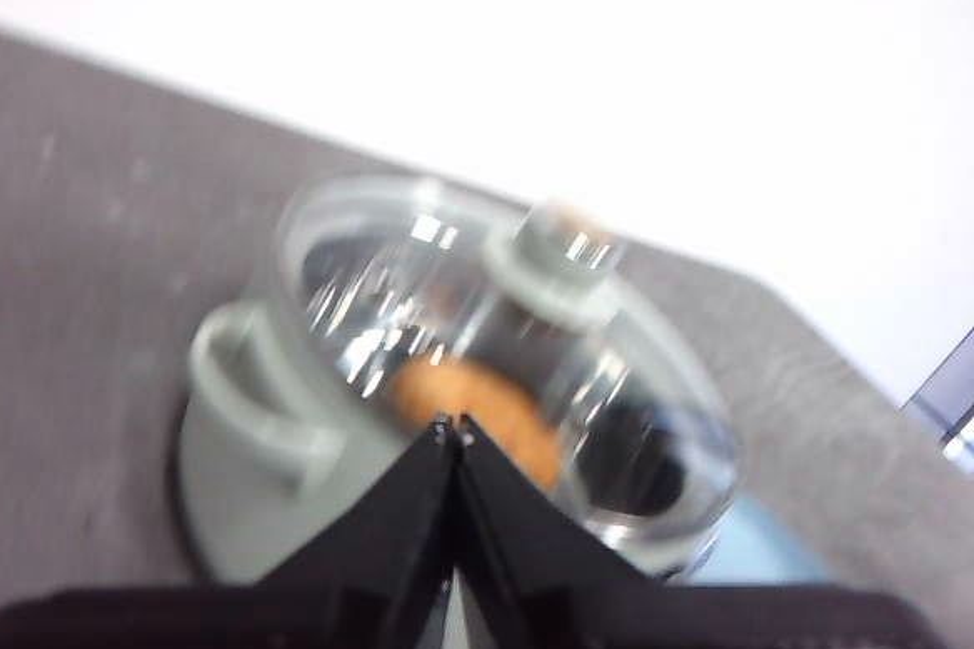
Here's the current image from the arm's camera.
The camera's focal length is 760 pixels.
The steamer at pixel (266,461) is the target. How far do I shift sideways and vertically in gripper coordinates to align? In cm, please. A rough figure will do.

Left 7 cm, down 9 cm

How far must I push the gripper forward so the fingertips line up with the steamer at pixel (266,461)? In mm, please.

128 mm

